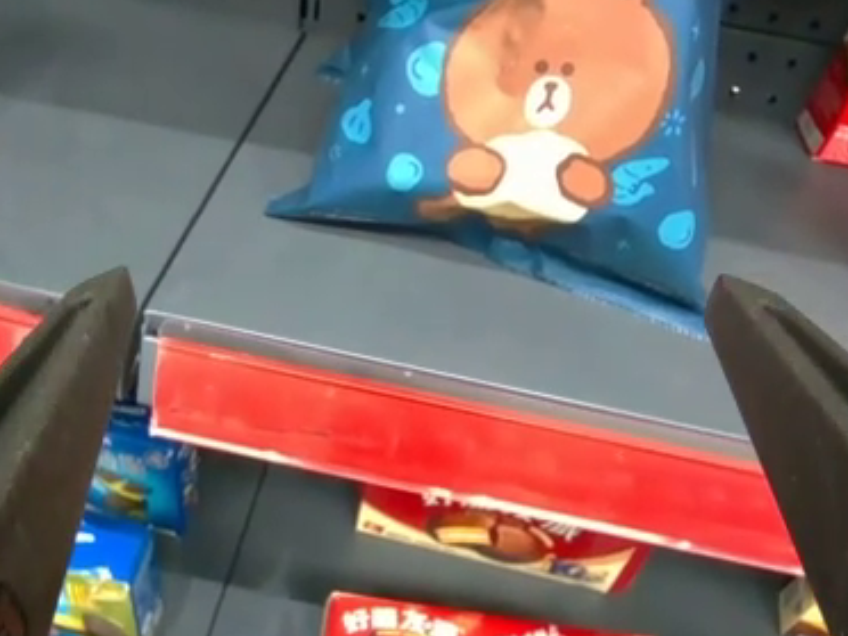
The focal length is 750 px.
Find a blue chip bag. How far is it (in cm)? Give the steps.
Pixel: (520, 126)
Edges: (343, 91), (707, 120)
Span in pixels = √((707 − 343)² + (120 − 91)²) = 365 px
Actual span ≈ 14.8 cm
Distance = focal length × actual span ÷ span in pixels = 750 × 14.8 ÷ 365 = 30.4 cm
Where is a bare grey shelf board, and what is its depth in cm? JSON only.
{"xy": [698, 602], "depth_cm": 69.1}
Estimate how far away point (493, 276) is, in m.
0.340
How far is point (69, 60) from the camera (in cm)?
43.4
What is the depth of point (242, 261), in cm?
32.6
